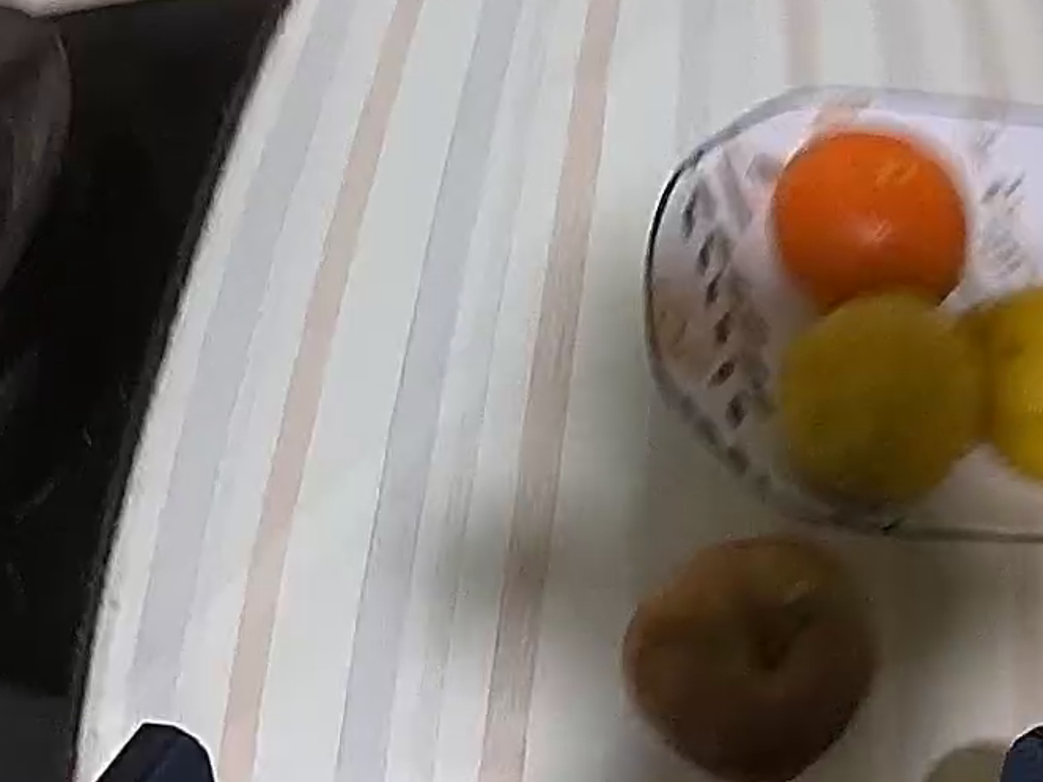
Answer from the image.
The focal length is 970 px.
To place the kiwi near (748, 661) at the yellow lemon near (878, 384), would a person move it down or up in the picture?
up
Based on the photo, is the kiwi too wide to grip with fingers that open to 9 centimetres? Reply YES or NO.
NO
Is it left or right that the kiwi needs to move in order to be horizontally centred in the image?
left
